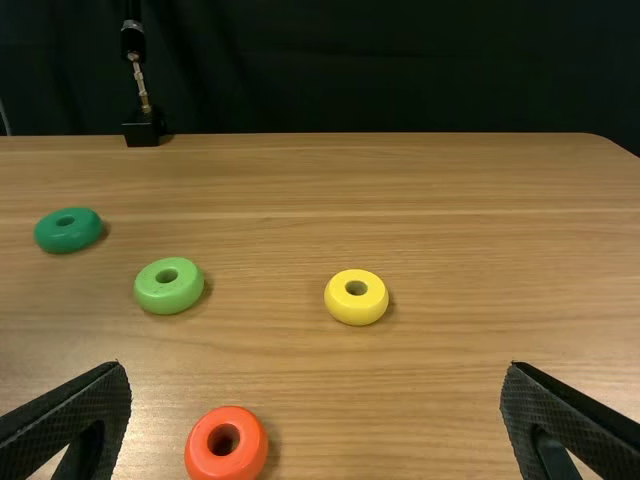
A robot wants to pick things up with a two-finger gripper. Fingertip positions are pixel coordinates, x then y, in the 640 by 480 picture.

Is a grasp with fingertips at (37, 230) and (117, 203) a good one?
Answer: No

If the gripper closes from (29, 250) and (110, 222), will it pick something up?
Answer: Yes

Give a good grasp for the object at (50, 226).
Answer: [[25, 250], [113, 221]]

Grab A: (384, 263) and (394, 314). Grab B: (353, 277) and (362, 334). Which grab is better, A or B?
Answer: B

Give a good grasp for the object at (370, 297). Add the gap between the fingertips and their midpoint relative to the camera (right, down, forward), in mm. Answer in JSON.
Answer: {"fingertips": [[312, 298], [400, 308]], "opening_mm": 69, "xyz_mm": [33, 49, 305]}

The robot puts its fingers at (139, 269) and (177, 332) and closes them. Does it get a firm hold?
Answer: Yes

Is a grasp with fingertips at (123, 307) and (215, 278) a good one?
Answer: Yes

